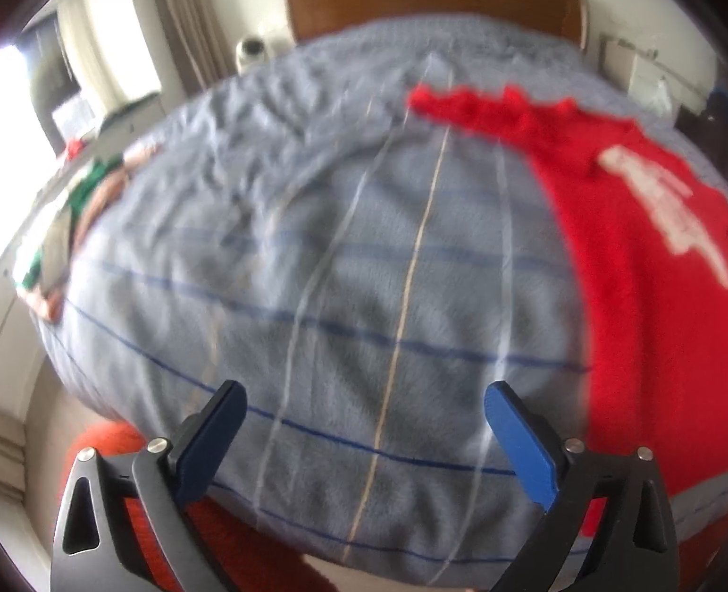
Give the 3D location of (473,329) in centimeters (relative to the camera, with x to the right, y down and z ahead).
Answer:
(5.1, 1.5, 12.9)

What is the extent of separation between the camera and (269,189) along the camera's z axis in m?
0.216

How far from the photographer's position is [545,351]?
0.380 ft

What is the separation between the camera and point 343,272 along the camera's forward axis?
0.157m

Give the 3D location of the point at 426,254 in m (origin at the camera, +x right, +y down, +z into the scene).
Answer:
(0.034, -0.023, 0.154)

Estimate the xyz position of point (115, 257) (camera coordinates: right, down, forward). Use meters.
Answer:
(-0.240, -0.038, 0.205)

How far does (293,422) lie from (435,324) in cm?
8.1

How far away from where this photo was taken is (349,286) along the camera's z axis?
151 mm

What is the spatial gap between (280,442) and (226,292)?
9.0 centimetres

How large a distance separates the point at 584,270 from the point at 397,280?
4.26 inches

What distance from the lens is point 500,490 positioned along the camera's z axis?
0.096 metres

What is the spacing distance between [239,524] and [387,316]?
0.131m

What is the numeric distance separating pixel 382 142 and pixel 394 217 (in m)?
0.106

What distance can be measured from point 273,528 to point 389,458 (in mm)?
69

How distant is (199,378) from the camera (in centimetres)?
13.8

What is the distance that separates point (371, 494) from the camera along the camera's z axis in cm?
10.6

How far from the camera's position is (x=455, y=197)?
17.7 centimetres

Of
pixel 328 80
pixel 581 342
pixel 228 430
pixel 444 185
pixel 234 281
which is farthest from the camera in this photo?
pixel 328 80

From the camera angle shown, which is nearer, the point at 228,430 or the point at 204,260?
the point at 228,430

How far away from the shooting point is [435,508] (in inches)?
3.89

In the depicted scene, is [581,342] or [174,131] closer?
[581,342]

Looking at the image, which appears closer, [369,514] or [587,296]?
[369,514]

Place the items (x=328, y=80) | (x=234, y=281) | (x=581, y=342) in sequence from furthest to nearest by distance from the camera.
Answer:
(x=328, y=80), (x=234, y=281), (x=581, y=342)
